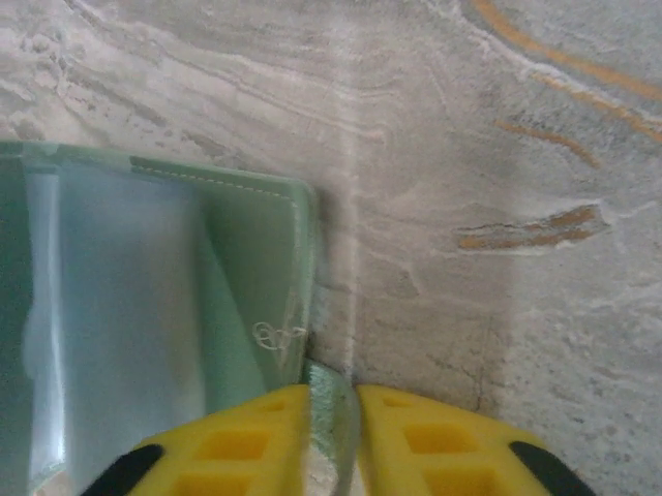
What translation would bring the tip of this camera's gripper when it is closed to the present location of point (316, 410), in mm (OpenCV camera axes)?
(-5, 4, 3)

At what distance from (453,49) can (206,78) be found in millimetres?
57

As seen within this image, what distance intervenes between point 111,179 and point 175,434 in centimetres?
7.0

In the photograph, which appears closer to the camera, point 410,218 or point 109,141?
point 410,218

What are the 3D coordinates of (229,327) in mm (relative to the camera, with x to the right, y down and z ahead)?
(-25, 19, 100)

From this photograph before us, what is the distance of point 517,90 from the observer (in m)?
0.069

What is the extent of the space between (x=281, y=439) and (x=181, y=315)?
0.163 feet

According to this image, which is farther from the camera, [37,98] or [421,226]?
[37,98]

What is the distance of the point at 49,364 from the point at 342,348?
9.6 cm

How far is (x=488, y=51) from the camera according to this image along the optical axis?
0.230 feet

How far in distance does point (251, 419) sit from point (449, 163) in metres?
0.060

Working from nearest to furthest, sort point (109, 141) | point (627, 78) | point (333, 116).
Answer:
point (627, 78) → point (333, 116) → point (109, 141)

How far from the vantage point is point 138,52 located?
103 millimetres

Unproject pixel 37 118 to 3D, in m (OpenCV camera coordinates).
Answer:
(-0.092, -0.041, 0.125)

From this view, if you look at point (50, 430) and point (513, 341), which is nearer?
point (513, 341)

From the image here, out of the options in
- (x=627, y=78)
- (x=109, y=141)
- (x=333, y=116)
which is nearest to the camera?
(x=627, y=78)

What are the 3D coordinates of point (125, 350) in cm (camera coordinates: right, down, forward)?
(-5.8, 2.9, 11.2)

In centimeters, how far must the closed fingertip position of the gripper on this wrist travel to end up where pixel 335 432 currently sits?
0.8

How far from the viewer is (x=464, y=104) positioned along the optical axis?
0.073 meters

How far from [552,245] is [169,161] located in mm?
89

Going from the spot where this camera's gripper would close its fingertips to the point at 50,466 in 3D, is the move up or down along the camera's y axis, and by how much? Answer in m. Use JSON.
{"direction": "down", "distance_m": 0.033}

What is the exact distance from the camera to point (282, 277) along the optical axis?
0.093 metres

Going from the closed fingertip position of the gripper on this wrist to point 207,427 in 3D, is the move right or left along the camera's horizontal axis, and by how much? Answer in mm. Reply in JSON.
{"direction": "left", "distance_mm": 23}

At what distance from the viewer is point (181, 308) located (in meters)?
0.103

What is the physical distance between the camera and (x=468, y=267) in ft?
0.255

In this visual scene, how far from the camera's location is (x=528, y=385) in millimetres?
76

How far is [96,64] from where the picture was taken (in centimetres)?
11.0
